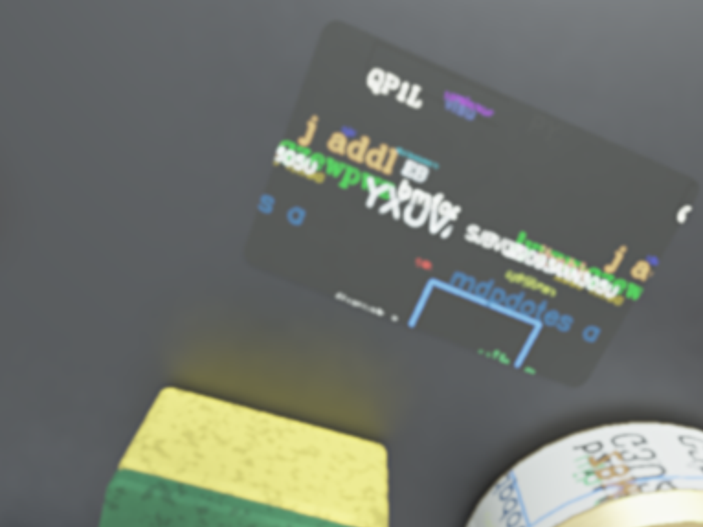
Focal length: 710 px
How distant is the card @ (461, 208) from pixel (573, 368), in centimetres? Approximately 4.8 centimetres.
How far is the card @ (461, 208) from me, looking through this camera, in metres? I'd estimate 0.155 metres.
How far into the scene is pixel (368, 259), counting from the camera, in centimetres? 15.9 centimetres, roughly.
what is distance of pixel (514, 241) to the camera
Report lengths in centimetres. It's 15.7 centimetres away.
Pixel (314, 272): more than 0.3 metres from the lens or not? No.
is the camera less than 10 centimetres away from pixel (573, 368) No.
